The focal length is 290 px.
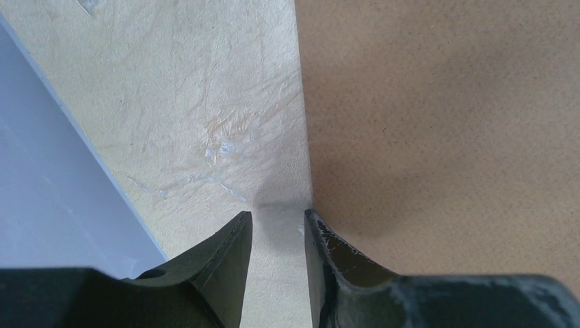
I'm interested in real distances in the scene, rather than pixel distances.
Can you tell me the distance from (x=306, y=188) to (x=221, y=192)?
4.9 cm

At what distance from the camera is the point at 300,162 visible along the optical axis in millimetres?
140

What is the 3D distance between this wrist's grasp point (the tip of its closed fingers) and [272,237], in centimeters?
2.2

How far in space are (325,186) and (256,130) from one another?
0.139ft

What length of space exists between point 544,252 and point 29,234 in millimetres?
278

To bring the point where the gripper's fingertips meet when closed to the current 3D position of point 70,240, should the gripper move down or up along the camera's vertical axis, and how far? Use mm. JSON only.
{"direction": "down", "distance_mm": 26}

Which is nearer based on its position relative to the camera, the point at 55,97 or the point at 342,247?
the point at 342,247

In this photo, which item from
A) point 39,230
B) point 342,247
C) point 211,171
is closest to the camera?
point 342,247

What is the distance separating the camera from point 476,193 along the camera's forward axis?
0.12 m

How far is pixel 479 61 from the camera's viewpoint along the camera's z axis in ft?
0.34

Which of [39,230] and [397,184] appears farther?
[39,230]

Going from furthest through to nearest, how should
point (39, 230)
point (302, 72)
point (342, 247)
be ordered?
point (39, 230)
point (302, 72)
point (342, 247)

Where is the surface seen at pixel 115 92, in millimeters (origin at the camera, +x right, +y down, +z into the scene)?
(-94, -39, 153)

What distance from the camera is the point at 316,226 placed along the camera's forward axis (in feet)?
0.38

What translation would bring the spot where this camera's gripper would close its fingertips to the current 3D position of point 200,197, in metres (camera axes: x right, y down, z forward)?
(-0.046, -0.008, 0.019)

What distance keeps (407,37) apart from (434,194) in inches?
2.59

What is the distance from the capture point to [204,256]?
0.09m

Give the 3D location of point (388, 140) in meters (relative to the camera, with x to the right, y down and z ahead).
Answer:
(0.040, -0.011, 0.123)

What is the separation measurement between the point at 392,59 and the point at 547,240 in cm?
10.1

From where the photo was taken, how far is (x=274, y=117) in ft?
0.44

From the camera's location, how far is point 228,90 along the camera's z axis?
0.13 m

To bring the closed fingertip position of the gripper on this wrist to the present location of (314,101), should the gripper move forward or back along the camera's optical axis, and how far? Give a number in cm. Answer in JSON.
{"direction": "back", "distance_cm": 2.3}

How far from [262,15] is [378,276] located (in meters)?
0.10

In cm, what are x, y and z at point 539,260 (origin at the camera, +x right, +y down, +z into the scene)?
(10.7, 4.1, 12.7)

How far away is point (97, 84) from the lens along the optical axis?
15.4 cm

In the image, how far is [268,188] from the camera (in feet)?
0.50

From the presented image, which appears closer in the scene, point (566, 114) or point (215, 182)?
point (566, 114)
